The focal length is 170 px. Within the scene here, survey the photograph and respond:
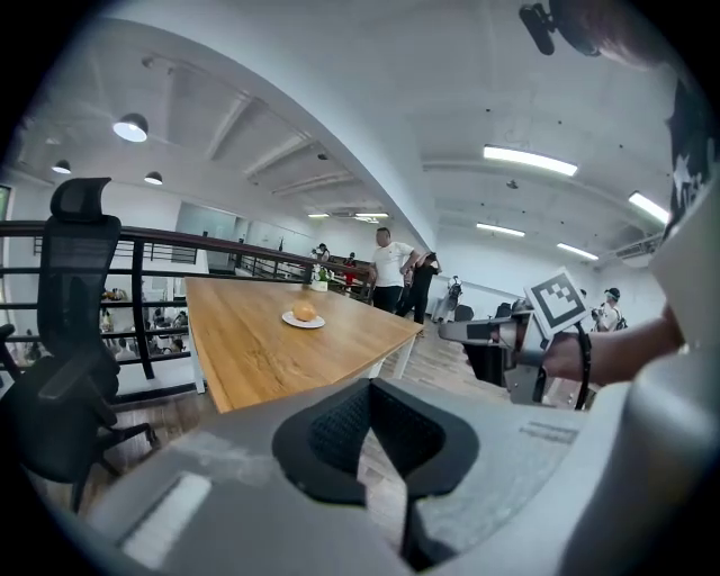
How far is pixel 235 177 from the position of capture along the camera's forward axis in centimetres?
427.6

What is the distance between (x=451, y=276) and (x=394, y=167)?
3.841 meters

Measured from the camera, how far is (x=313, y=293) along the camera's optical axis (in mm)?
1135

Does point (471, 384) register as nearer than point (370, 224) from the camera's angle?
Yes

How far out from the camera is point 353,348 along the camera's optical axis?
499mm

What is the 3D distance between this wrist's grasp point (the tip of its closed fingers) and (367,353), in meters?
0.396

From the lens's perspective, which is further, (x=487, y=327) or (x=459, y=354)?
(x=459, y=354)

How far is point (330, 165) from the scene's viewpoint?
3.670 metres

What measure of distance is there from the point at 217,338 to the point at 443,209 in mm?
5193

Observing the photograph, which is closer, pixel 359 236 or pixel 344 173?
pixel 344 173

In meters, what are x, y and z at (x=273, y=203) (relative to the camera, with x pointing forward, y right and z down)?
(5.721, -3.463, -3.392)

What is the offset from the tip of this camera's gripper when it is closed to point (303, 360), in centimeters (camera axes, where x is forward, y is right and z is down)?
(25.4, -14.7, 10.9)

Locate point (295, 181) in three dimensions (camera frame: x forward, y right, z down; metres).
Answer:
(4.758, -2.210, -3.542)

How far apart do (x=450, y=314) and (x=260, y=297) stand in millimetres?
5061

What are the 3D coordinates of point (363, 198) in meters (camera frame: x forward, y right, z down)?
(4.876, 0.021, -2.846)

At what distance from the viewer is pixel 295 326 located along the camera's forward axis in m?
0.530

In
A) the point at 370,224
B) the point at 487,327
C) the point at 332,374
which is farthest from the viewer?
the point at 370,224

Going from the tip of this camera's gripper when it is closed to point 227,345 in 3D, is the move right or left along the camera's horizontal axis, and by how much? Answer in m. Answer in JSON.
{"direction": "left", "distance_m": 0.315}

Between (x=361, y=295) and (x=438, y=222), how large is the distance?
3.954 meters

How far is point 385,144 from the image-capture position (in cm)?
182.0

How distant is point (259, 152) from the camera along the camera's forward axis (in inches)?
133.02

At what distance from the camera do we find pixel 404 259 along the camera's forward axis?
203.6 centimetres

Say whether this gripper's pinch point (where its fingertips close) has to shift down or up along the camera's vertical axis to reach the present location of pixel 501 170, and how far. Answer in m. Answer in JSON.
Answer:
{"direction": "up", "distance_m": 2.195}

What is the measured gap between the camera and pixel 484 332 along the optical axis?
18.3 centimetres

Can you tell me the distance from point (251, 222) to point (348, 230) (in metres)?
3.692

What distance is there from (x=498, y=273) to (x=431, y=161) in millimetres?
3749

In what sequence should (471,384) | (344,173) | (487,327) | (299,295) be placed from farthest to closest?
(344,173) > (471,384) > (299,295) > (487,327)
